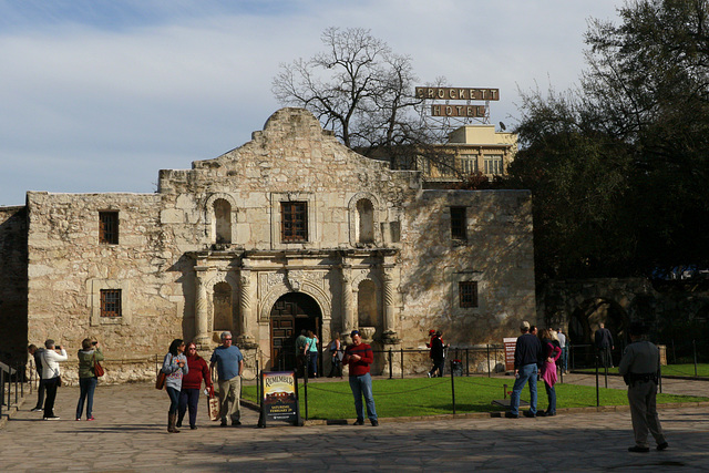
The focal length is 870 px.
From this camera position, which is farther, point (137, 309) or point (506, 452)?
point (137, 309)

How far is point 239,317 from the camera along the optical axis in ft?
86.8

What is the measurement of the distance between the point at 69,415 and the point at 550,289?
17.9 meters

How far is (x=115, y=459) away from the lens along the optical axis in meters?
11.4

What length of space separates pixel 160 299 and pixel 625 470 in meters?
18.7

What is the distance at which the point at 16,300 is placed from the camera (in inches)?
1098

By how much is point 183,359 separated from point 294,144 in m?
13.3

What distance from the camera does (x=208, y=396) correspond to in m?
15.2

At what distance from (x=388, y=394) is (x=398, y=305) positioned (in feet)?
27.0

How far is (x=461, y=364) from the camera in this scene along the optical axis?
2484 centimetres

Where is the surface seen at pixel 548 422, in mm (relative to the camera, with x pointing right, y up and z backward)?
(3263, -3124, -14609)

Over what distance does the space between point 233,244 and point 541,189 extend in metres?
11.3

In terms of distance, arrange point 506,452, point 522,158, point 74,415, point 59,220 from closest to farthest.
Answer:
1. point 506,452
2. point 74,415
3. point 59,220
4. point 522,158

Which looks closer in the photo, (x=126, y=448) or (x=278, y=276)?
(x=126, y=448)

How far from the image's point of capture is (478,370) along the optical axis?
27672mm

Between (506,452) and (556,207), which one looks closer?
(506,452)

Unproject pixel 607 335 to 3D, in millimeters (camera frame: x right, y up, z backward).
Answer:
(7116, -2772, -24469)

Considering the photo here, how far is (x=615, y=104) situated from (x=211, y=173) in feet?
49.1

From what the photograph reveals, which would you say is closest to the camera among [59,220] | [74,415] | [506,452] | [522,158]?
[506,452]

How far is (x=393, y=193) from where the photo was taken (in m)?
27.6

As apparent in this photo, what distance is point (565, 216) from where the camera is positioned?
92.8ft

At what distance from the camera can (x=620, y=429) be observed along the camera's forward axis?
13406mm

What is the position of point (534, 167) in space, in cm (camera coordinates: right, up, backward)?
(667, 254, -3225)
